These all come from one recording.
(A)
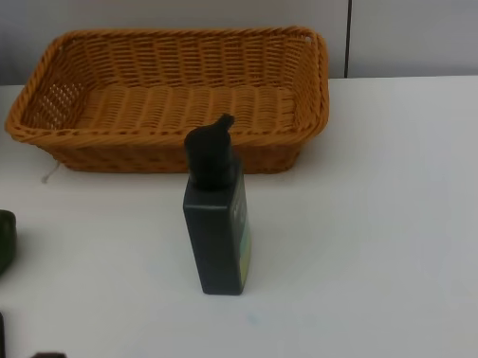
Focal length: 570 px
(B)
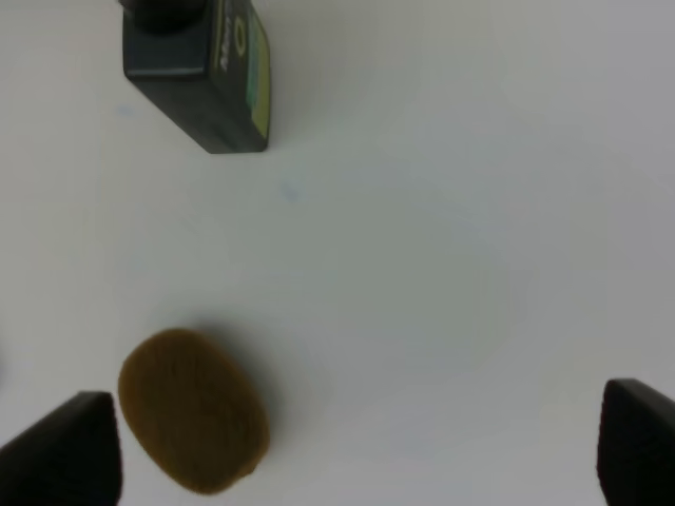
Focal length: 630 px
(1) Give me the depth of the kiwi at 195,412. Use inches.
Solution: 11.7
